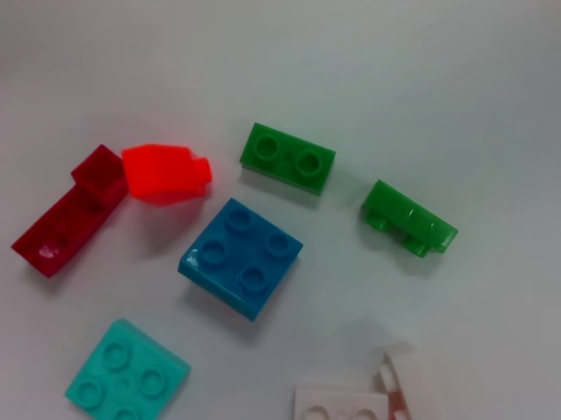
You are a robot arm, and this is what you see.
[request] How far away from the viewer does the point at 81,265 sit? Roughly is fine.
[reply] I'd estimate 0.20 m.
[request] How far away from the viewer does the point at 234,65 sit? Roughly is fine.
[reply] I'd estimate 0.20 m.
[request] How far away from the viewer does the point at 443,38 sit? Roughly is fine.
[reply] I'd estimate 0.20 m.
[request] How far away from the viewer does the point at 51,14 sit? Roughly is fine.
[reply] I'd estimate 0.21 m.
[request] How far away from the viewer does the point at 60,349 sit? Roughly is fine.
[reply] I'd estimate 0.20 m.
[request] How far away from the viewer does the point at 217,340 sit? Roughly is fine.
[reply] I'd estimate 0.19 m.
